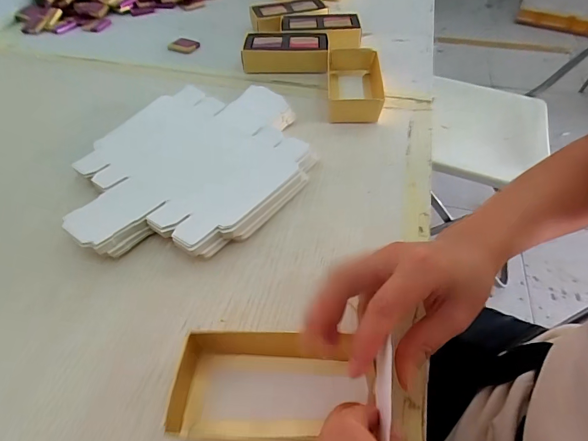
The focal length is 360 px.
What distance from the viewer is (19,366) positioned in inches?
9.83

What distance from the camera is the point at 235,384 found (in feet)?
0.757

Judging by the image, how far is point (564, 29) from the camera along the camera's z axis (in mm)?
2069

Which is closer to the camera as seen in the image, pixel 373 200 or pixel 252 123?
pixel 373 200

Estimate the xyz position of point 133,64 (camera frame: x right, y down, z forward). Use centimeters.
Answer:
(-23.1, -22.5, 51.2)

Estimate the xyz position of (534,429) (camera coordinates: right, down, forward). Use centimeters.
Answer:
(17.8, 15.4, 26.3)

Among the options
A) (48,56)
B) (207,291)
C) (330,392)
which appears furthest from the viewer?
(48,56)

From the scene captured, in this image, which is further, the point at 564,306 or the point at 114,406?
the point at 564,306

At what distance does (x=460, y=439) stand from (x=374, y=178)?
25.1 cm

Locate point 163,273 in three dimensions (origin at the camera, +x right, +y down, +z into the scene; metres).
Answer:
(-0.106, 0.043, 0.288)

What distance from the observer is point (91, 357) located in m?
0.251

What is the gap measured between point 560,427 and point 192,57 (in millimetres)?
583

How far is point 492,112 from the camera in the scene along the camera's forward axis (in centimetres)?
92.9

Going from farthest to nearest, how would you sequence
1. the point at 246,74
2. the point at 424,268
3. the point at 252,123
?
the point at 246,74
the point at 252,123
the point at 424,268

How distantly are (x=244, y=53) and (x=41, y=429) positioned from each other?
1.427 ft

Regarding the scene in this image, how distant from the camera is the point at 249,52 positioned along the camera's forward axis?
1.517 ft

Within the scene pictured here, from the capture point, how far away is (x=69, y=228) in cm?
29.1

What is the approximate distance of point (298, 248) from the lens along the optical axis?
304mm

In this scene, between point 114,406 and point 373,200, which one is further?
point 373,200

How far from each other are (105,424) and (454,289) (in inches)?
8.97

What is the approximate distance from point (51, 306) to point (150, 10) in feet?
1.925

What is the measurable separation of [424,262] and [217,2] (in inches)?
27.08

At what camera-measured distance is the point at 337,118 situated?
0.410m
